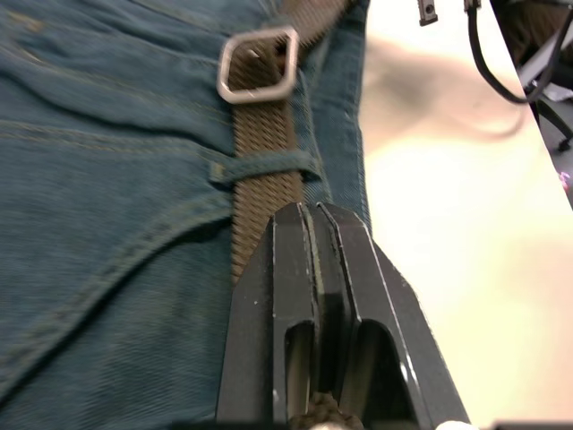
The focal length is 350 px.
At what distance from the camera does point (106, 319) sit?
0.11 m

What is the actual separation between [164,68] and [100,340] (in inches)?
5.51

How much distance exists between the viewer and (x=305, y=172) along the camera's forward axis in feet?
0.48

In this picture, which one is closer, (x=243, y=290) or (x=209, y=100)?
(x=243, y=290)

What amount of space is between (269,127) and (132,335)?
10.0 cm

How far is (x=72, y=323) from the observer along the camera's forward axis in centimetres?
10.4

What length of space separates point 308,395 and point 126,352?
64 mm

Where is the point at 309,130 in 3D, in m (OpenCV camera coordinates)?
(0.012, -0.040, 0.171)

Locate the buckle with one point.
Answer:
(258, 64)

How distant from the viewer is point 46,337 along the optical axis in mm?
101

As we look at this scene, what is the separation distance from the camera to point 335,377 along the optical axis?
6.5 centimetres

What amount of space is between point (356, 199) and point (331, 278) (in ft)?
0.35

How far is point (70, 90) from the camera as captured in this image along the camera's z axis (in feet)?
0.54

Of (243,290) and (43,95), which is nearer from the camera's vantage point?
(243,290)

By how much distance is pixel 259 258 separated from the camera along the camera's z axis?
0.224 ft

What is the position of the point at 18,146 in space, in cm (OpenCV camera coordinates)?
(-10.8, -2.7, 14.2)

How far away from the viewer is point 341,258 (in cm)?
6.6

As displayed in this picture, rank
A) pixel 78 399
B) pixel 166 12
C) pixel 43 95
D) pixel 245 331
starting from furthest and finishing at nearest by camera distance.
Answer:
pixel 166 12 → pixel 43 95 → pixel 78 399 → pixel 245 331
